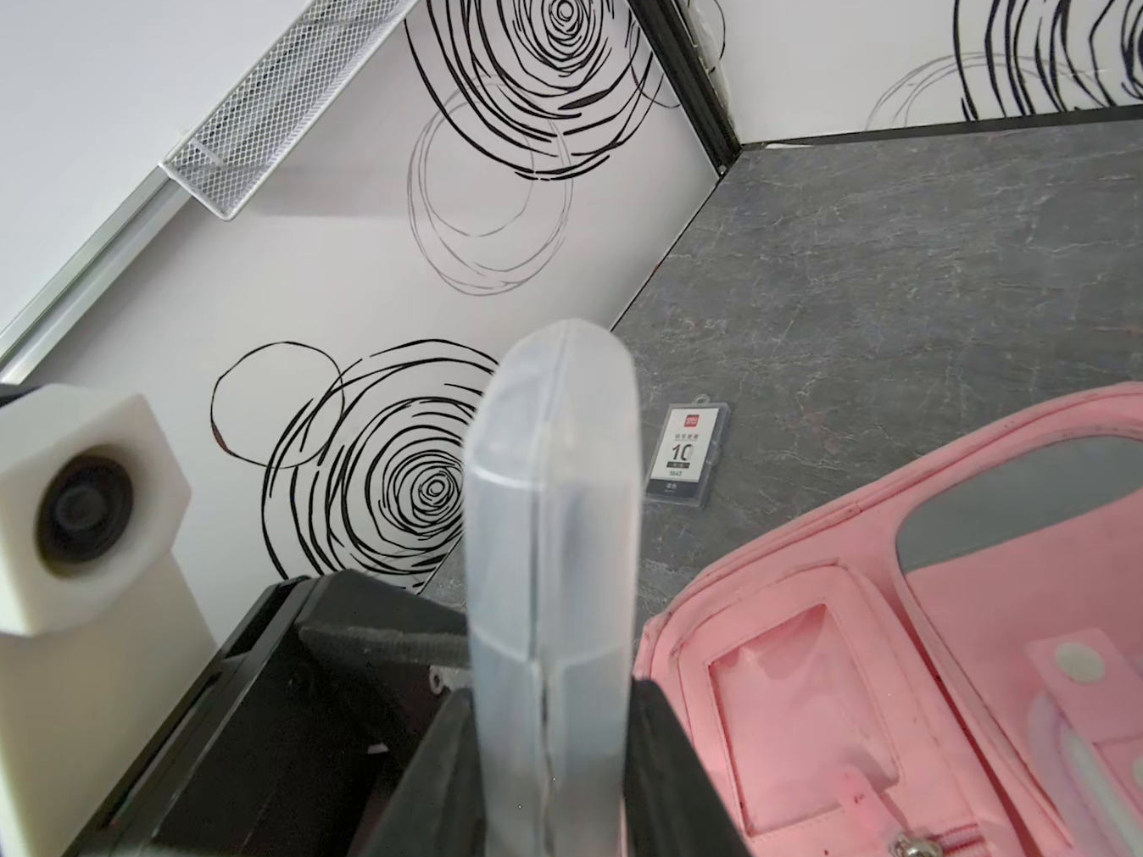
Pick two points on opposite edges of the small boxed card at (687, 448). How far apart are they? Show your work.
Real size ≈ 8.5 cm
Endpoints: (672, 502), (700, 403)
Apparent size = √((700 − 672)² + (502 − 403)²) = 103 px
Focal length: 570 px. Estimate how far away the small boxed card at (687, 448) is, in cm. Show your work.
Depth = focal length × real size ÷ apparent size = 570 × 8.5 ÷ 103 = 47.0 cm
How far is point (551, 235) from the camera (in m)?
0.659
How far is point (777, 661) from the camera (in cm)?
27.3
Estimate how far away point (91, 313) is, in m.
0.454
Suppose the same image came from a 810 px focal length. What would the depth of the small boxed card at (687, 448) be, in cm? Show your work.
Depth = focal length × real size ÷ apparent size = 810 × 8.5 ÷ 103 = 66.8 cm
